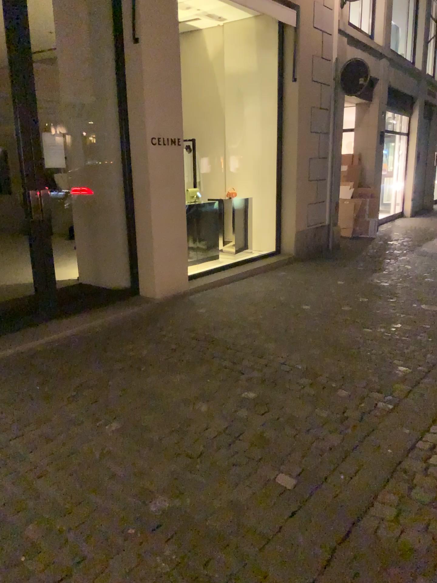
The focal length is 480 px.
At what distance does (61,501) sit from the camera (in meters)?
2.19

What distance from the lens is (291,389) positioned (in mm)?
3301

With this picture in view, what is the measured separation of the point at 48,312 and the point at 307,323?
7.93ft

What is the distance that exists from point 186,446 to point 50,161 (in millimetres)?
2985

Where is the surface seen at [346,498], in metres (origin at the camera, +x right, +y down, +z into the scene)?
(0.59, 0.98, 2.21)

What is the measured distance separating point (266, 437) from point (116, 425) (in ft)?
2.87

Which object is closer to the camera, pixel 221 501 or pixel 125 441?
pixel 221 501

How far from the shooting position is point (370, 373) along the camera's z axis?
3553 millimetres

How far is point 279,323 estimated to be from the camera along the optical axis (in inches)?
181

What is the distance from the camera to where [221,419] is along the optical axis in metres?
2.92

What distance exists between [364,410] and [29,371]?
236cm

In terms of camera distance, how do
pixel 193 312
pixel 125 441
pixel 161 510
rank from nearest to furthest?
pixel 161 510, pixel 125 441, pixel 193 312

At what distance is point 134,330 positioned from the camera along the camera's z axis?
173 inches

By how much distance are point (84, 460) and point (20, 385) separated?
110cm

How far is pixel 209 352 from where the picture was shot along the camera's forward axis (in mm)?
3920

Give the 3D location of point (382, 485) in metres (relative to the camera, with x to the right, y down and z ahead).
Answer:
(0.78, 0.95, 2.30)

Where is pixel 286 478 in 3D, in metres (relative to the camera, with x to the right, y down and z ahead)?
(0.34, 0.95, 2.37)

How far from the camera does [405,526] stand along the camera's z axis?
79.4 inches

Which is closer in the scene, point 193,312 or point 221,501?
point 221,501

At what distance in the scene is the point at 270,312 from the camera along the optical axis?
4.94m

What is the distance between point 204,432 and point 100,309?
2.39 m

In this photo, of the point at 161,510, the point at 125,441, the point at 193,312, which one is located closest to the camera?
the point at 161,510
